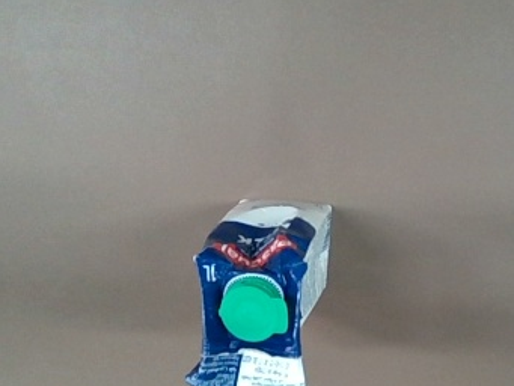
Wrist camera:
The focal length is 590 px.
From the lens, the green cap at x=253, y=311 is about 28.8 cm away.
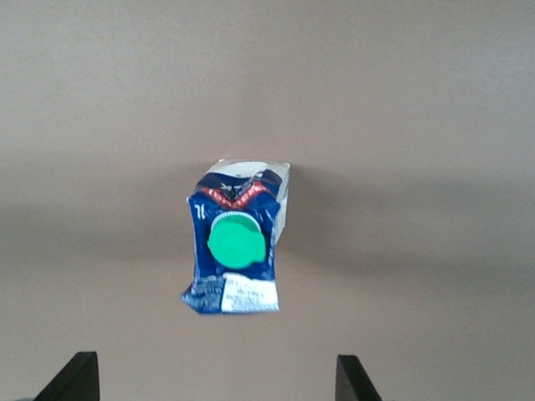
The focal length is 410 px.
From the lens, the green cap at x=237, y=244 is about 24.2 cm away.
